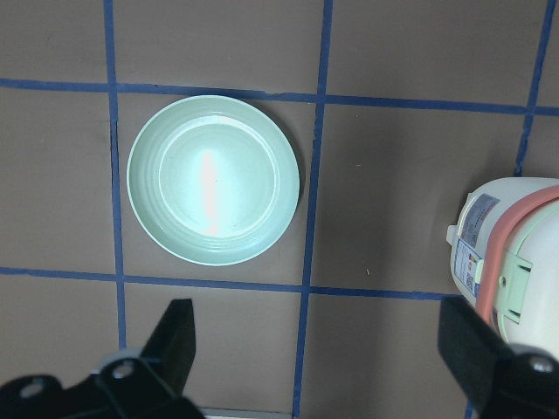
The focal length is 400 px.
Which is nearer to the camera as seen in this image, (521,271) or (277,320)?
(521,271)

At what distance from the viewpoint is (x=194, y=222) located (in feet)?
1.637

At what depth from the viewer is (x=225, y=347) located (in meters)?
0.532

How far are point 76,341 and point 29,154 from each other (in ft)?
0.817

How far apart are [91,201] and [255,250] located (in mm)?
212

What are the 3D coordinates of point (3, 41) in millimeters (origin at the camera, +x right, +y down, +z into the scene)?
(-324, -198, 469)

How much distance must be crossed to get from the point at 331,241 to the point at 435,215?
0.425 ft

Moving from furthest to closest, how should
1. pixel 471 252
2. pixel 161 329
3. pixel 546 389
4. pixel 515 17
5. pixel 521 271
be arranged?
pixel 515 17, pixel 471 252, pixel 521 271, pixel 161 329, pixel 546 389

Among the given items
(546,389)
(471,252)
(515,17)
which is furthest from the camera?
(515,17)

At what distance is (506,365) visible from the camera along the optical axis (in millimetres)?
106

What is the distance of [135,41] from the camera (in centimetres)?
46.6

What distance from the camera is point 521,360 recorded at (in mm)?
105

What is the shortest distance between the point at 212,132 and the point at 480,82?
31.6 cm

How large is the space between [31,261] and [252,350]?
306 mm

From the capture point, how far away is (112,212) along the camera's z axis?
0.503m

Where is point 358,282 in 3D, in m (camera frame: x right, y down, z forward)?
(0.097, 0.090, 0.513)

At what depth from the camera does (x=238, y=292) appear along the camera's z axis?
519 millimetres

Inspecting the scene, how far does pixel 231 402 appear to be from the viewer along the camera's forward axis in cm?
54.6

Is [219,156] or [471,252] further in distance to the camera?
[219,156]

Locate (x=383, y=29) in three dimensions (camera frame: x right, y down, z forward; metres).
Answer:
(0.115, -0.206, 0.458)

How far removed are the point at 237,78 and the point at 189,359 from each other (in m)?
0.392

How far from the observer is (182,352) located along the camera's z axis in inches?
5.00

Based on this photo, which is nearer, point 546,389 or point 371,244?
point 546,389
